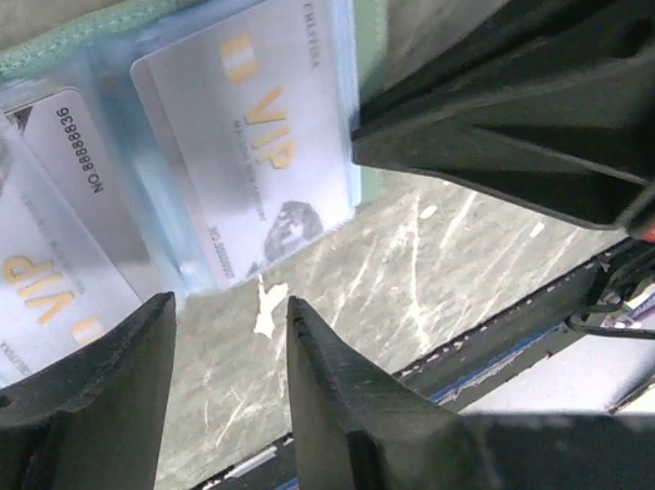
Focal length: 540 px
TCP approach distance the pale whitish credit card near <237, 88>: 4 cm.
